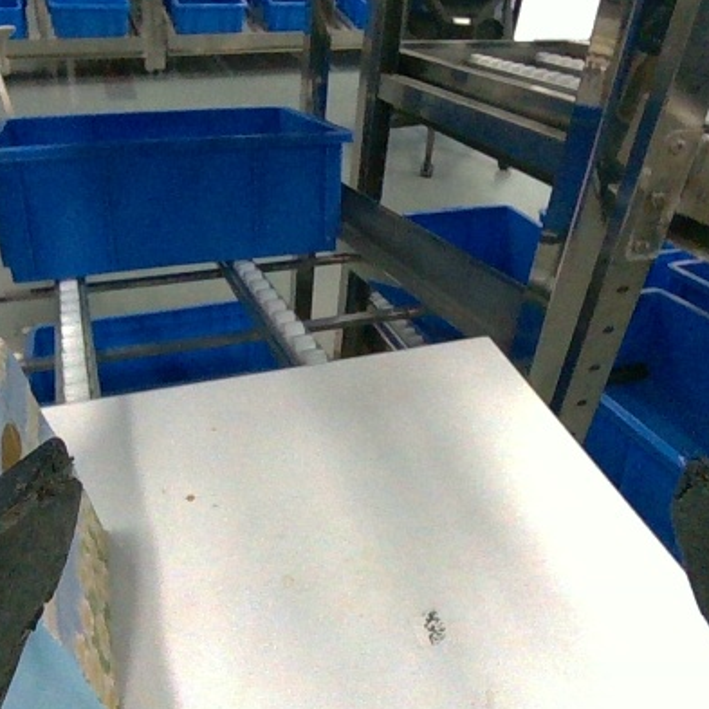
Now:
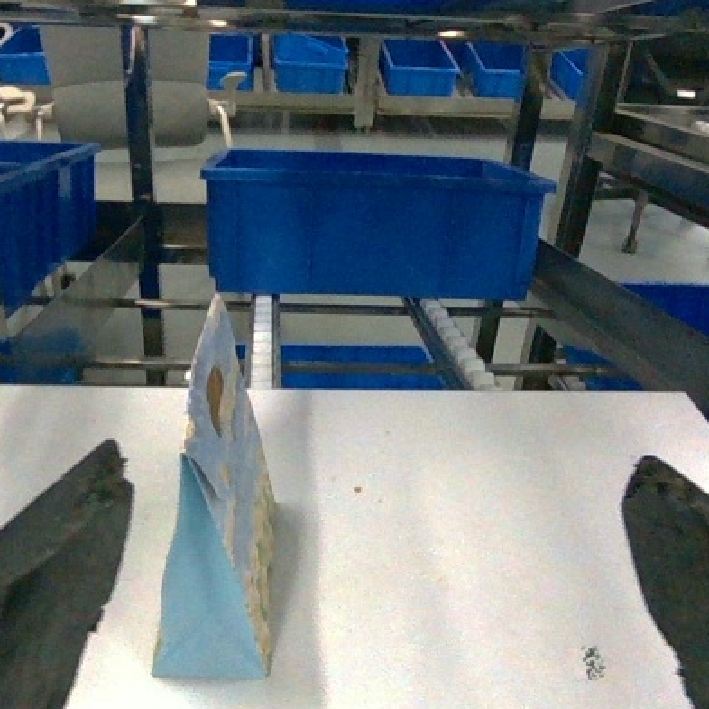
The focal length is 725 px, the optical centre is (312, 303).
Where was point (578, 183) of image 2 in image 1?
[373, 122]
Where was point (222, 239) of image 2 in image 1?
[12, 227]
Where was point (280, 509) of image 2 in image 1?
[111, 538]
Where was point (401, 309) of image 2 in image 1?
[216, 272]
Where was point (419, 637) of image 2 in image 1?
[271, 644]
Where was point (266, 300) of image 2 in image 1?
[70, 285]
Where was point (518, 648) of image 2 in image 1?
[366, 630]
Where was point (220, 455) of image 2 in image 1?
hidden
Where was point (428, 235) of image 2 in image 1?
[233, 197]
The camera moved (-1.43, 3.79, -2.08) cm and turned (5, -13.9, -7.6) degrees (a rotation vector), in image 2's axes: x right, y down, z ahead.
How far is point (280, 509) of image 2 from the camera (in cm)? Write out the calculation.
Match in image 1: (111, 538)
Lens distortion: small
Without the rotation = (111, 538) rotated by (-5, 13.9, 7.6) degrees = (255, 581)
Disparity in y = 581 − 509 = 72 px
Pixels from centre = 581 − 303 = 278 px
Depth = (focal length × move down − pixels from centre × move ahead) / disparity = (725 × 3.79 − 278 × (-2.08)) / 72 = (2747.75 − (-578.24)) / 72 = 3325.99 / 72 = 46.2 cm
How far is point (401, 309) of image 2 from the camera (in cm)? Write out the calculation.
Match in image 1: (216, 272)
Lens distortion: small
Without the rotation = (216, 272) rotated by (-5, 13.9, 7.6) degrees = (393, 335)
Disparity in y = 335 − 309 = 26 px
Pixels from centre = 335 − 303 = 32 px
Depth = (focal length × move down − pixels from centre × move ahead) / disparity = (725 × 3.79 − 32 × (-2.08)) / 26 = (2747.75 − (-66.56)) / 26 = 2814.31 / 26 = 108.2 cm
